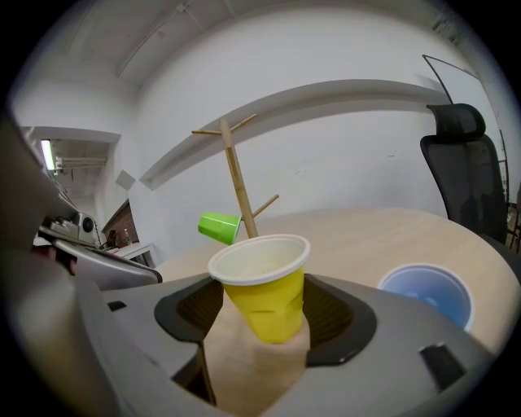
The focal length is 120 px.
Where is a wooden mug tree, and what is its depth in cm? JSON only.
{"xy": [225, 132], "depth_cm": 22.2}
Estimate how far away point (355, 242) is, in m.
0.250
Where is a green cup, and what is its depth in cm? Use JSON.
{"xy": [217, 226], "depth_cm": 22.1}
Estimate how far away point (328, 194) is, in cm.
72.3
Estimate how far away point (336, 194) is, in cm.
70.7
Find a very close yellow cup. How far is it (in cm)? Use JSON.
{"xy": [259, 271], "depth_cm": 10.8}
